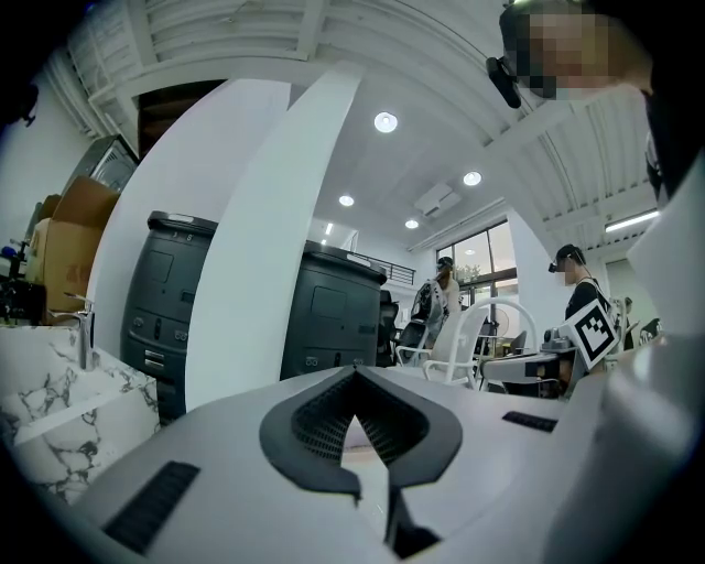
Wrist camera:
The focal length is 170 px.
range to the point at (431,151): 330 cm.
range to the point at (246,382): 28 cm.
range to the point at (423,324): 125 cm.
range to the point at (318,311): 66 cm.
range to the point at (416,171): 390 cm.
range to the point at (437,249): 644 cm.
